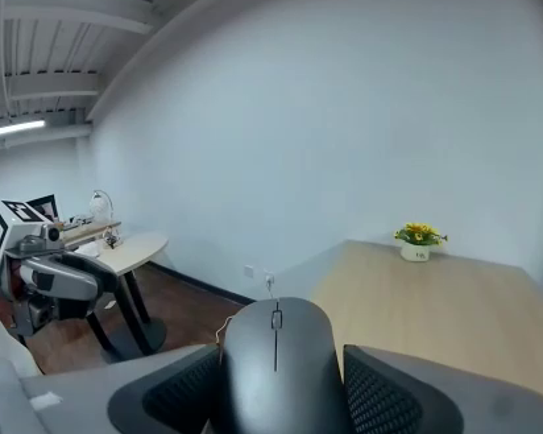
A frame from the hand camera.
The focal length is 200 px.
The real-world distance between pixel <131, 227> and pixel <316, 152> is approximately 275.4 cm.
The black computer mouse @ <278, 412> sits 5.3 cm from the camera.
In the real scene, the black computer mouse @ <278, 412> and pixel <294, 89> are separated by 129.1 cm, point to point.
Looking through the camera, pixel <307, 140> is about 108.6 cm away.
